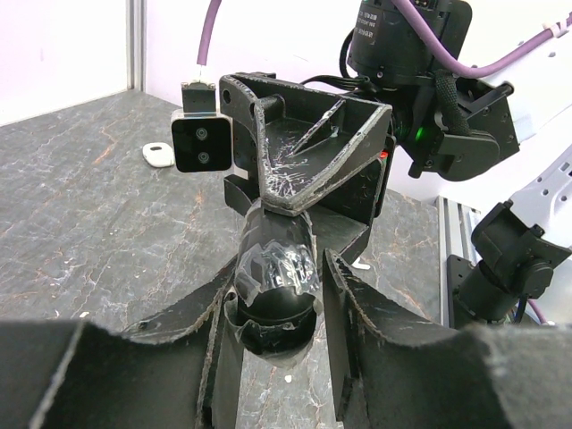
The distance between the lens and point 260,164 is 13.7cm.
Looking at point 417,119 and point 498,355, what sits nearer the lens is point 498,355.
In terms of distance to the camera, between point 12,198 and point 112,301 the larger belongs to point 12,198.
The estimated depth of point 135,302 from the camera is 35.4cm.
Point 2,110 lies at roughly 56.2cm from the camera.
